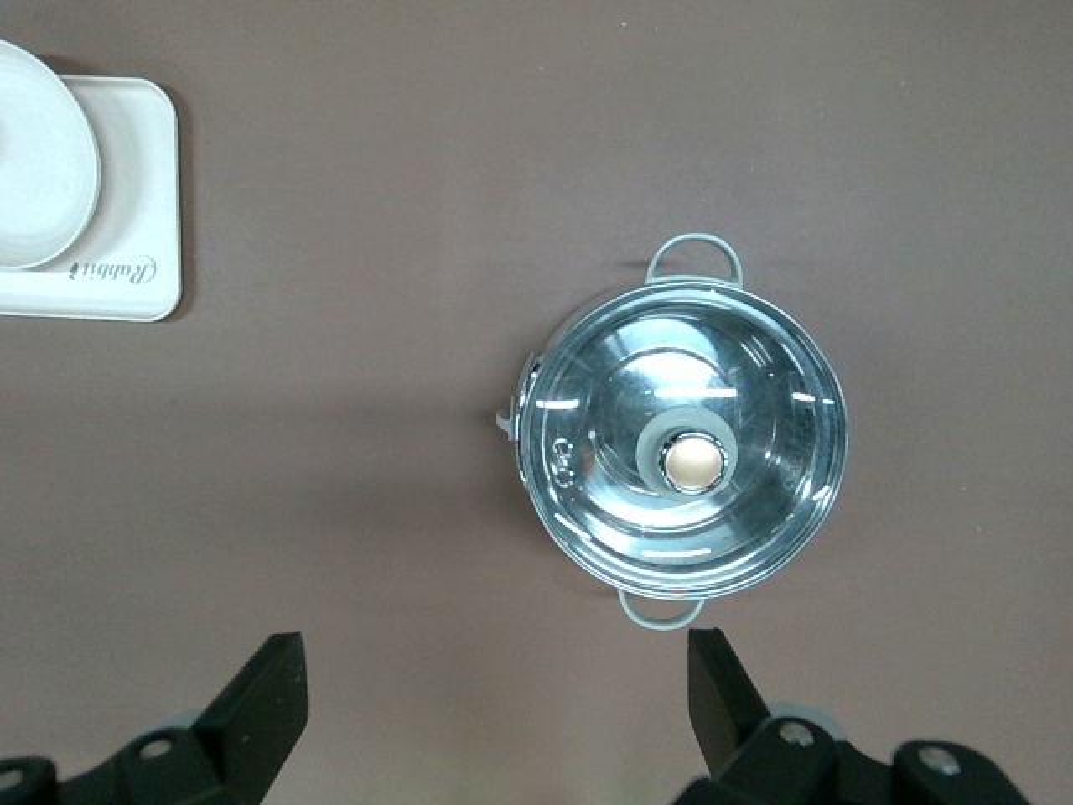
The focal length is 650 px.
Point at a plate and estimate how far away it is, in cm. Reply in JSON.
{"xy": [34, 160], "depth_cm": 60.4}
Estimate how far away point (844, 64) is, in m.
0.56
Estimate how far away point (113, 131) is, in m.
0.60
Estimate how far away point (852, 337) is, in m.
0.59
